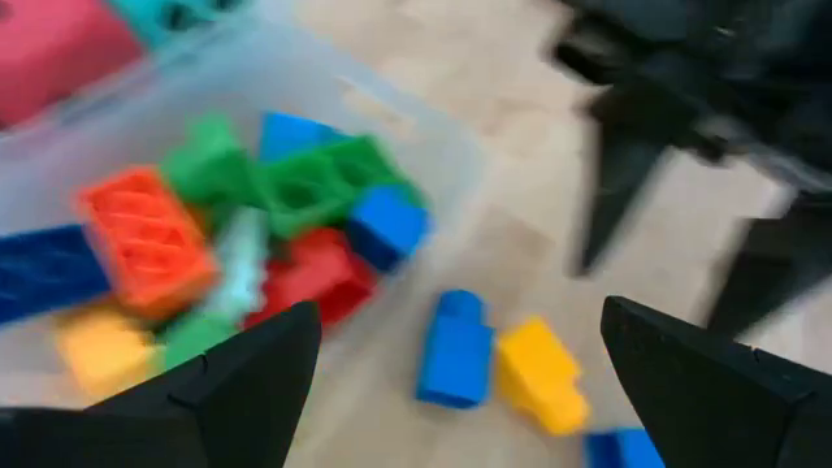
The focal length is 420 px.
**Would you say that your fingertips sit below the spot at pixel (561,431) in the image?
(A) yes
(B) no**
B

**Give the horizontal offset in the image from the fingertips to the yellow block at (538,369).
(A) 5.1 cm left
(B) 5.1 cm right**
B

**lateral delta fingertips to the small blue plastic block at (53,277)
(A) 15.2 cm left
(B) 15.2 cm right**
A

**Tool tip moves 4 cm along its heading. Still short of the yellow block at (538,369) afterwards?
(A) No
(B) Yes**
B

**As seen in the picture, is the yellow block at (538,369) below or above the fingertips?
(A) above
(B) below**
B

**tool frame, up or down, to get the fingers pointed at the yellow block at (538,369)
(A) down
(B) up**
A

